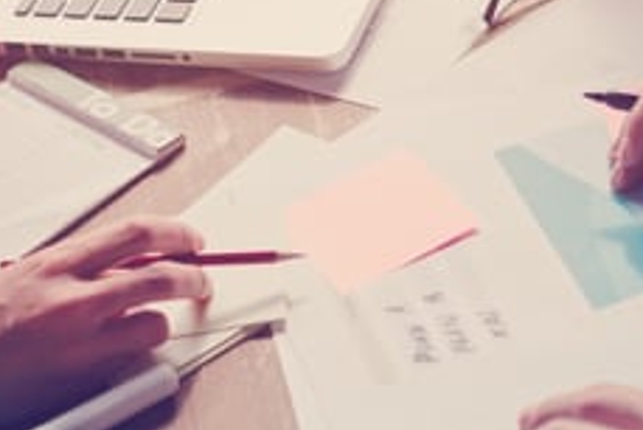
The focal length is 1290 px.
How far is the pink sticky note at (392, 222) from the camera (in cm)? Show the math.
Opposite edges: (299, 252), (447, 184)
Real span ≈ 10.0 cm
Apparent span = √((447 − 299)² + (252 − 184)²) = 163 px
Depth = focal length × real span ÷ apparent span = 1290 × 10.0 ÷ 163 = 79.1 cm
